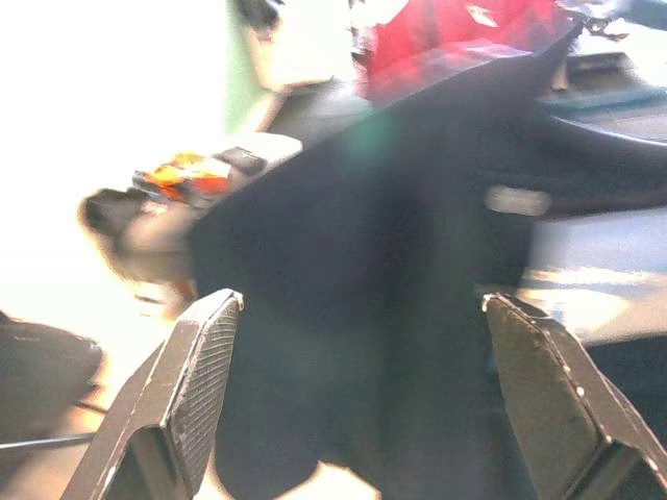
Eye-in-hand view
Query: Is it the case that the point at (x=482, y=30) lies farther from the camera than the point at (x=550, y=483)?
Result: Yes.
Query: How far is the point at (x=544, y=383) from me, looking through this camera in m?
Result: 0.081 meters.
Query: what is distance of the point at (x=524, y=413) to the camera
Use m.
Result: 0.090 meters.
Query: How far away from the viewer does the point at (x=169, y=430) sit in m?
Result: 0.068 meters.
